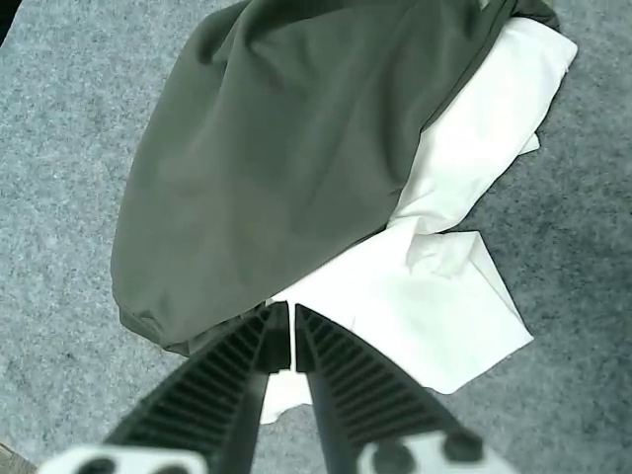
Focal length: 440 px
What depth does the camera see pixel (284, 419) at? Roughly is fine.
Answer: 0.28 m
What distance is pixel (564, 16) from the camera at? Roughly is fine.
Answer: 0.26 m
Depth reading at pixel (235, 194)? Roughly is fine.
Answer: 0.24 m
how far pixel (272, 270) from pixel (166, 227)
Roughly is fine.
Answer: 0.07 m
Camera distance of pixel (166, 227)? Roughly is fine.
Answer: 0.26 m
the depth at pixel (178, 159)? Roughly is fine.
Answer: 0.26 m
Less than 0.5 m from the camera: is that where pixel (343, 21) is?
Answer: Yes
